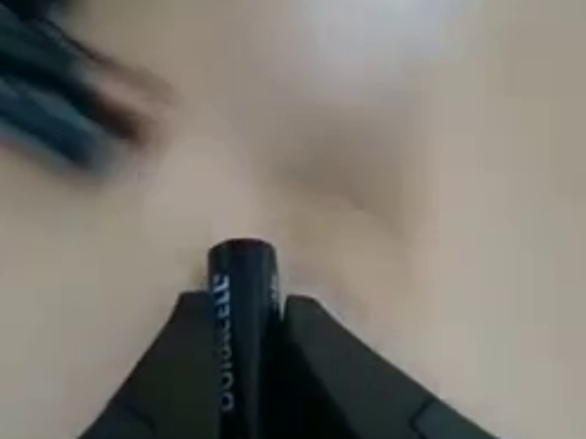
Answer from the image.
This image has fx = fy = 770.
Give me the depth of pixel [327, 411]. Answer in a sentence.
Measured from the camera, pixel [327, 411] is 7.8 cm away.
Can you tell if pixel [135, 423] is more than 4 cm away from the camera?
yes
please estimate depth for pixel [72, 274]
Answer in a sentence.
Along the camera's viewing axis, pixel [72, 274] is 9.2 cm out.
Could you estimate how far pixel [565, 105] is from the camera? Answer in a sentence.
The range from the camera to pixel [565, 105] is 12.6 cm.
i need the depth for pixel [17, 336]
Answer in a sentence.
The image puts pixel [17, 336] at a depth of 8.7 cm.
